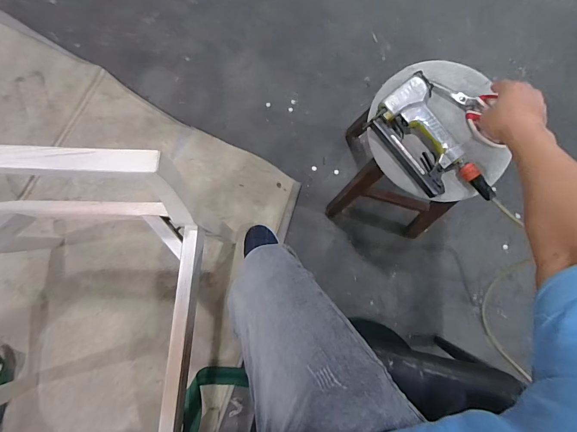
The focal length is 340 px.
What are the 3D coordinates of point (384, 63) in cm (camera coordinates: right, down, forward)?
(32.1, -50.9, 114.7)

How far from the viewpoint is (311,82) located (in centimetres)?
109.9

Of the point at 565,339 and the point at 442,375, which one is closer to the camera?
the point at 565,339

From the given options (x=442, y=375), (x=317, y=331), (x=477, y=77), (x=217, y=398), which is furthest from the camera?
(x=217, y=398)

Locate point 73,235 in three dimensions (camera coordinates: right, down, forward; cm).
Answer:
(-63.9, 5.8, 102.4)

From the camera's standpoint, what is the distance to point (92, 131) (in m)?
1.09

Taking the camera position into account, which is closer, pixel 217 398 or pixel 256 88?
pixel 217 398

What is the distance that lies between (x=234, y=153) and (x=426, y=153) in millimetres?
628

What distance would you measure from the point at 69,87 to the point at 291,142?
2.377ft

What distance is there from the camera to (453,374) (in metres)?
0.56

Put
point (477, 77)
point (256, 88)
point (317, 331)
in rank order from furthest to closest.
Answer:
point (256, 88)
point (477, 77)
point (317, 331)

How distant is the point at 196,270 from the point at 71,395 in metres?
0.69

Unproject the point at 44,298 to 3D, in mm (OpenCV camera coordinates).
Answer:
(-707, 240, 998)

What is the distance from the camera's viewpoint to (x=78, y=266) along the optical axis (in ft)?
3.32

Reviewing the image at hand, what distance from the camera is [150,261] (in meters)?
1.04

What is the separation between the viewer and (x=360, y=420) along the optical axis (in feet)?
1.40

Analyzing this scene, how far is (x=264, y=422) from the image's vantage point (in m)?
0.49

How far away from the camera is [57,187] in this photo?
3.405 feet

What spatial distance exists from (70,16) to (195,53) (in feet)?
1.40

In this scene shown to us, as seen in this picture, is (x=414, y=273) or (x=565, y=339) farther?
(x=414, y=273)

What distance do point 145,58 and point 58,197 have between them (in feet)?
1.70

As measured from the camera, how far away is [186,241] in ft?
1.97

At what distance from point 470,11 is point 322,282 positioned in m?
1.07
